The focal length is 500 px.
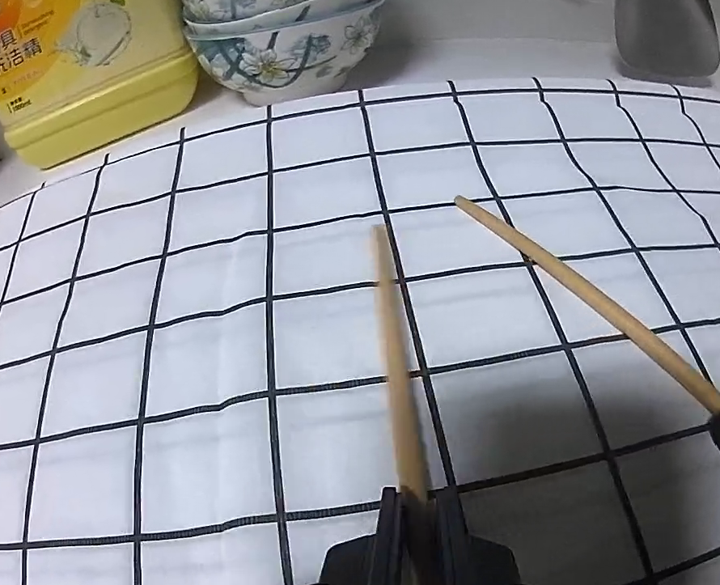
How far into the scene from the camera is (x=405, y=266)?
0.586ft

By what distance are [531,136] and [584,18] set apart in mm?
207

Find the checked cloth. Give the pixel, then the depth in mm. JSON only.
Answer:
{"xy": [94, 341], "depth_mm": 172}

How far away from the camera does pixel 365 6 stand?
0.24 metres

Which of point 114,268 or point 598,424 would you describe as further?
point 114,268

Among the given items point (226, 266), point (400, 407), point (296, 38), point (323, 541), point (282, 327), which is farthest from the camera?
point (296, 38)

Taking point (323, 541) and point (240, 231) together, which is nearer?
point (323, 541)

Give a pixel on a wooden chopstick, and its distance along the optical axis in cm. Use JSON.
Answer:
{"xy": [398, 356], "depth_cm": 15.2}

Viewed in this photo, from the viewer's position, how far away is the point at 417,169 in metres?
0.22

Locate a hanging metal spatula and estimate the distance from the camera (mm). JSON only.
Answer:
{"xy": [665, 21], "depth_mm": 257}

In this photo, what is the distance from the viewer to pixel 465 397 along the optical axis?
0.14 meters

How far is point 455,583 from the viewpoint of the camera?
0.244 ft

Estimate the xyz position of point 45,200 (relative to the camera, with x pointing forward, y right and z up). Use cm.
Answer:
(23.1, -17.3, 5.8)

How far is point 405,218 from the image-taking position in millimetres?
196

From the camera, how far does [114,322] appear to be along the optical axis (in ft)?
0.58

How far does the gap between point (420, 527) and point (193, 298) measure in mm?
117

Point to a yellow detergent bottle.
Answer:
(69,16)

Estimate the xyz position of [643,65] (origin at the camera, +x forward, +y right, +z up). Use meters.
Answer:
(0.284, 0.190, 0.170)

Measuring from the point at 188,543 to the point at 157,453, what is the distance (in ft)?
0.10

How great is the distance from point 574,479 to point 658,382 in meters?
0.05

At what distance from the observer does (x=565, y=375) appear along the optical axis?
14.2 cm
